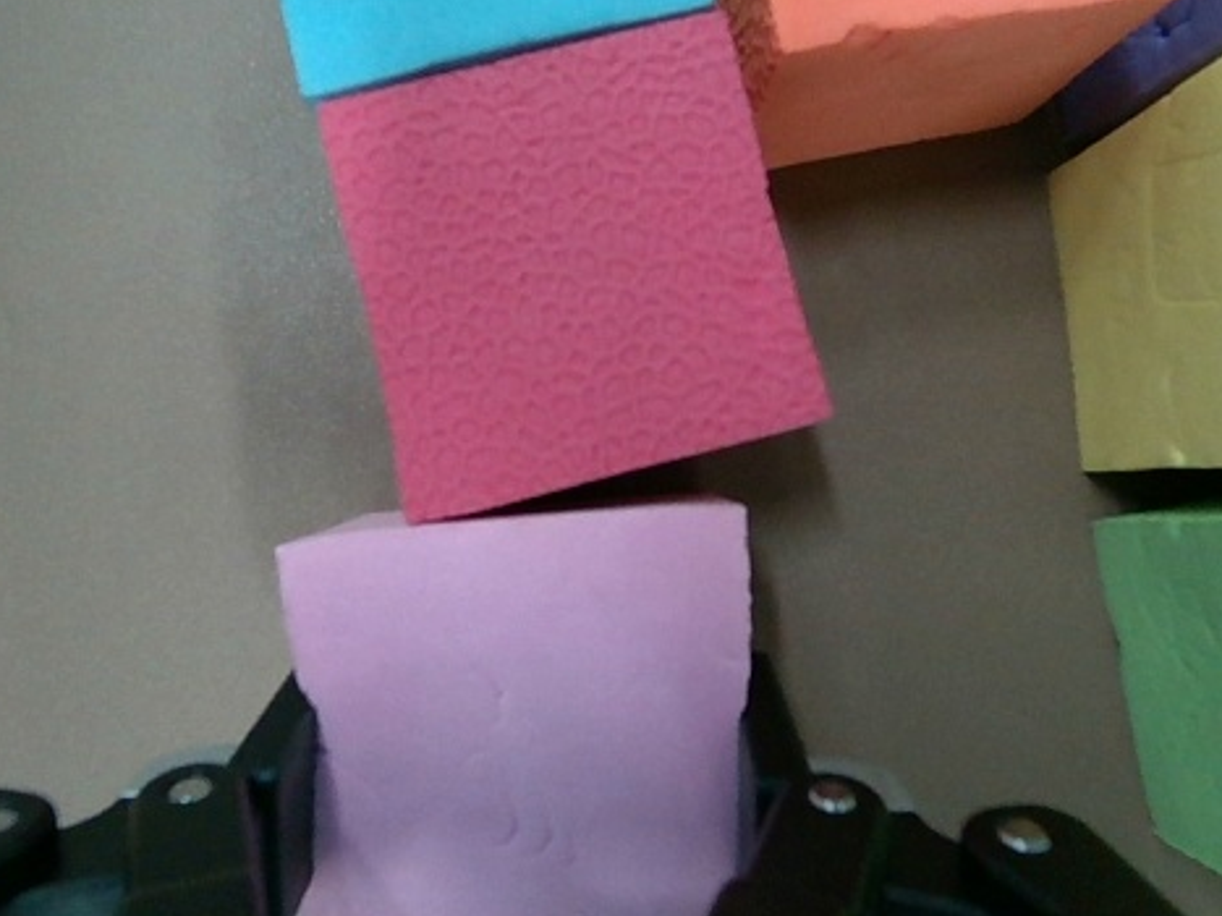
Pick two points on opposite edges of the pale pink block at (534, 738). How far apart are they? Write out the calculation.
True size ≈ 5.4 cm
Edge pixels: (322, 749), (737, 728)
Size in pixels = √((737 − 322)² + (749 − 728)²) = 416 px
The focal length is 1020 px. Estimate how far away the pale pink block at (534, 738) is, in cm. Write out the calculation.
Depth = focal length × true size ÷ size in pixels = 1020 × 5.4 ÷ 416 = 13.2 cm
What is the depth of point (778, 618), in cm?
19.2
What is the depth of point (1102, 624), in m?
0.192
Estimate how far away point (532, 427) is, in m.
0.136
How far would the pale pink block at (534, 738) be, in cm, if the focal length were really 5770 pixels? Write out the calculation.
Depth = focal length × true size ÷ size in pixels = 5770 × 5.4 ÷ 416 = 74.9 cm
